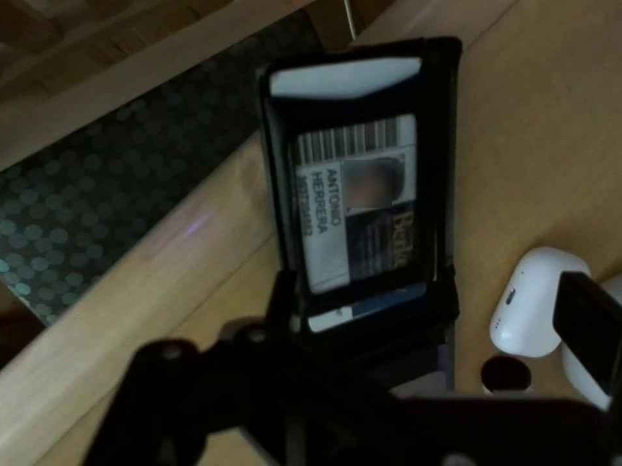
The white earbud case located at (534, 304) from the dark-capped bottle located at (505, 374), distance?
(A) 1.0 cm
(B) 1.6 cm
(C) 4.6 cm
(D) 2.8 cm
(C)
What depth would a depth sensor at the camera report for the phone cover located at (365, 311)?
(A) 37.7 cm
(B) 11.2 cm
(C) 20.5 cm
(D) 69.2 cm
(C)
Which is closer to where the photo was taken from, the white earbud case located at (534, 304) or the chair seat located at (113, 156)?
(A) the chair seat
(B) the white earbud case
(B)
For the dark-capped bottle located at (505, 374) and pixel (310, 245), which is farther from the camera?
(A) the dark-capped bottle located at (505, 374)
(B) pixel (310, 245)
(A)
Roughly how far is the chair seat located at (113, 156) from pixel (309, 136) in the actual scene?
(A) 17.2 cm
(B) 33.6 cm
(B)
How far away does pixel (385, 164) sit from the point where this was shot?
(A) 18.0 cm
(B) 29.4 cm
(A)
